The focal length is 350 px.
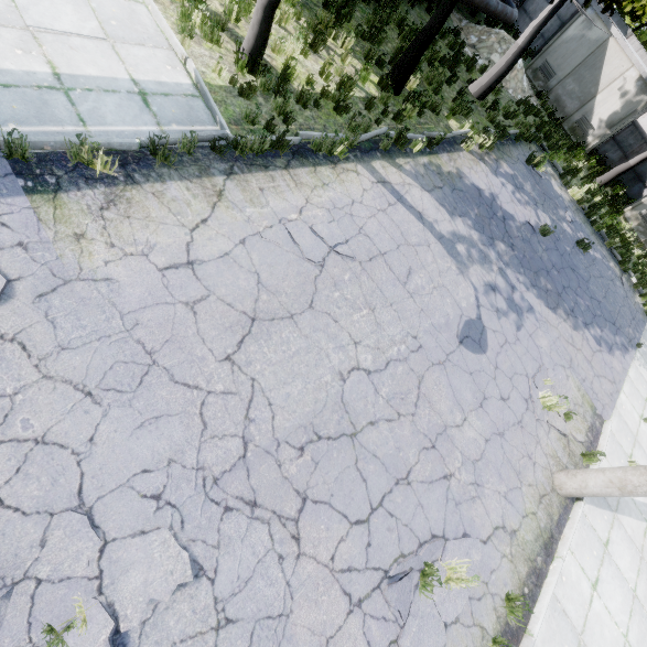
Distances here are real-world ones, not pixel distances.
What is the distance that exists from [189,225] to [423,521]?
17.7ft

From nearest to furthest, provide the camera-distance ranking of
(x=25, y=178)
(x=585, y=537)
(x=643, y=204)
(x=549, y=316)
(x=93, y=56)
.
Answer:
(x=25, y=178) < (x=93, y=56) < (x=585, y=537) < (x=549, y=316) < (x=643, y=204)

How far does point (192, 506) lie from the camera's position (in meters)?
3.69

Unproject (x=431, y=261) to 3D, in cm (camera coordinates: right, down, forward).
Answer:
(236, -134, 767)

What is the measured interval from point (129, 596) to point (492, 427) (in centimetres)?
602

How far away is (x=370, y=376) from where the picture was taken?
18.3 ft

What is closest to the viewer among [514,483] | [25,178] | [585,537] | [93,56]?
[25,178]

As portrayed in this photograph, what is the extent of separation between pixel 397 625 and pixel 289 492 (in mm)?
2139

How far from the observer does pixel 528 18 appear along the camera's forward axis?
20.7 m

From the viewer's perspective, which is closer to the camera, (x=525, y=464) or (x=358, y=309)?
(x=358, y=309)

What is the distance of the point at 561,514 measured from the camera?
6.60 meters

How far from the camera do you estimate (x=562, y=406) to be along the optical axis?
7.45 metres

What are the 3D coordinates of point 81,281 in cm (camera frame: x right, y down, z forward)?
(-272, -47, 403)

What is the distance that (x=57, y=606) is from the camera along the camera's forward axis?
9.65ft

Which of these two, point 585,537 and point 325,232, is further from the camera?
point 585,537

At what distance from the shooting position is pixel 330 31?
9094mm

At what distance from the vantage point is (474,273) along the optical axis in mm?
8385

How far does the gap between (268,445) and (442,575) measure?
3113 millimetres

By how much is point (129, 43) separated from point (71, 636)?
25.1 ft

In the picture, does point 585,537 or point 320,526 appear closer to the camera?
point 320,526

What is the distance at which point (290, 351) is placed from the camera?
5025mm

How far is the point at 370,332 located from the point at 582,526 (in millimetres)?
5832

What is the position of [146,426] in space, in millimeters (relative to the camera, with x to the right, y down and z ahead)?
(-1891, 1098, 3778)
